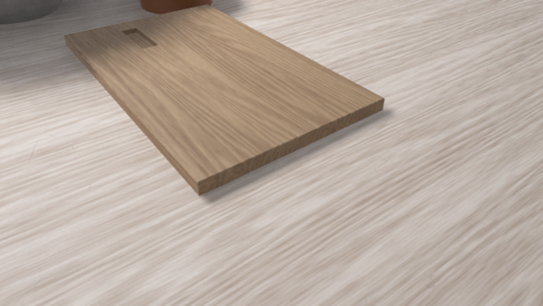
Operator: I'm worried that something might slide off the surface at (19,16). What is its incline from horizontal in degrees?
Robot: about 44 deg
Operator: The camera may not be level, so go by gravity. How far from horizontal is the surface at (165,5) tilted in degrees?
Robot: about 83 deg
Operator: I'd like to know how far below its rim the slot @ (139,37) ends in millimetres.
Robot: about 4 mm
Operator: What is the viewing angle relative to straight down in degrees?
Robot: about 52 deg
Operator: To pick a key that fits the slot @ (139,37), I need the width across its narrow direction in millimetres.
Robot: about 13 mm
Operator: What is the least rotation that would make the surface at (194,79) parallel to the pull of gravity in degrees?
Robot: about 90 deg
